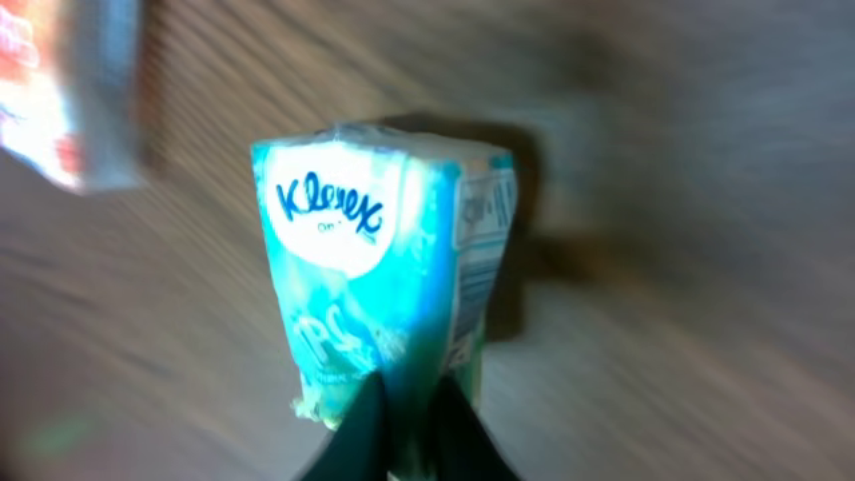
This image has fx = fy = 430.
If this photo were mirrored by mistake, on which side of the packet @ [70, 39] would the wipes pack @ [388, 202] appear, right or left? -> left
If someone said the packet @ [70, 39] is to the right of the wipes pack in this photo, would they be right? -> no
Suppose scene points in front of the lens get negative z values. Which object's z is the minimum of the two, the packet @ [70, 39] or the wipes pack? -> the packet
